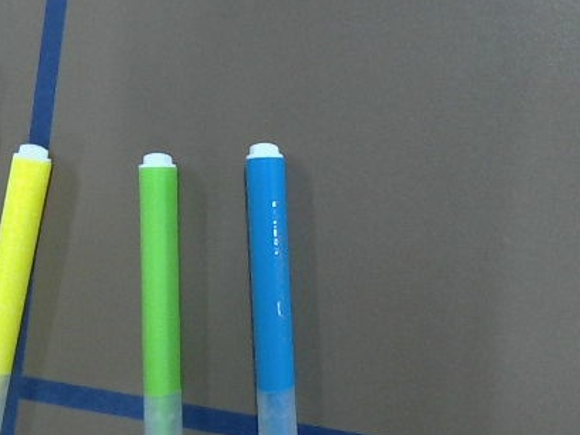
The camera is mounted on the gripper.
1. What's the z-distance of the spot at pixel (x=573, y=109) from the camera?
Looks like 247 mm.
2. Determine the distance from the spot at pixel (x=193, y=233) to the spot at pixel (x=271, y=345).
58 mm or so.
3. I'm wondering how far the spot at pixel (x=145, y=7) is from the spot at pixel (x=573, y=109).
The distance is about 185 mm.
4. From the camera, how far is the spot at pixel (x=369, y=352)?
The spot at pixel (x=369, y=352) sits about 265 mm away.
